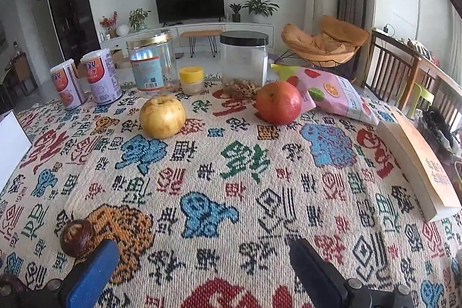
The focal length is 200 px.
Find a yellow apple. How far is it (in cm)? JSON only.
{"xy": [163, 115], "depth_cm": 24.7}
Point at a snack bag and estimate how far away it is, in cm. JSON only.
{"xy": [333, 93], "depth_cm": 27.0}
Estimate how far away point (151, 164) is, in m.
0.249
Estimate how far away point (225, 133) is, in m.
0.278
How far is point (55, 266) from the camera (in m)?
0.166
